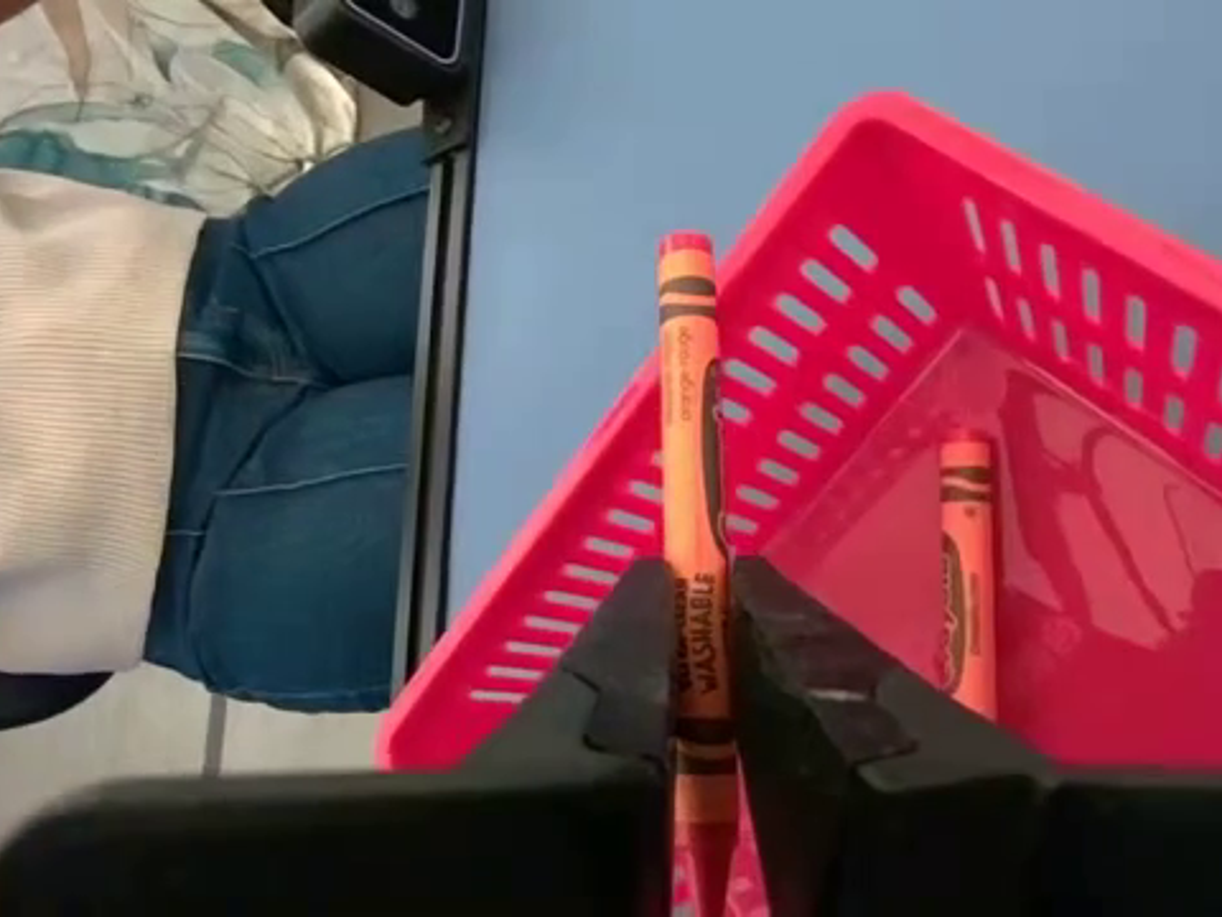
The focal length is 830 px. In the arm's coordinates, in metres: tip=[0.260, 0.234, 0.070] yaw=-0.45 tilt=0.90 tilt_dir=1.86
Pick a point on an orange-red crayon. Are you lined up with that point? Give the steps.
Orange-red crayon: pixel (693, 434)
Spot straight below the gripper: (915, 621)
Gap right in the picture ~ 0.006 m (measured in the arm's xy plane; from this camera angle, the point appears left of the landing spot)
Gap up in the picture ~ 0.018 m
Picture right, in the arm's axes = (cos(yaw), sin(yaw)) = (cos(-0.45), sin(-0.45)) = (0.900, -0.435)
Picture up, in the arm's axes = (-sin(yaw), cos(yaw)) = (0.435, 0.900)
Move = gap right * picture right + gap up * picture up = 0.006 * (0.900, -0.435) + 0.018 * (0.435, 0.900) = (0.013, 0.014) m
Goal = tip + move = (0.260, 0.234) + (0.013, 0.014) = (0.273, 0.248) m
Length of the move = sqrt(0.013**2 + 0.014**2) = 0.019 m
Lined up (within 0.02 m)? 0.019 < 0.02, so yes
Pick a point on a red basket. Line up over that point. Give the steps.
Red basket: pixel (1146, 332)
Spot straight below the gripper: (915, 621)
Gap right in the picture ~ 0.050 m
Gap up in the picture ~ 0.034 m
Picture right, in the arm's axes = (cos(yaw), sin(yaw)) = (cos(-0.45), sin(-0.45)) = (0.900, -0.435)
Picture up, in the arm's axes = (-sin(yaw), cos(yaw)) = (0.435, 0.900)
Move = gap right * picture right + gap up * picture up = 0.050 * (0.900, -0.435) + 0.034 * (0.435, 0.900) = (0.060, 0.009) m
Goal = tip + move = (0.260, 0.234) + (0.060, 0.009) = (0.320, 0.243) m
Length of the move = sqrt(0.060**2 + 0.009**2) = 0.061 m
Lined up to begin with (within 0.02 m)? 0.061 >= 0.02, so no
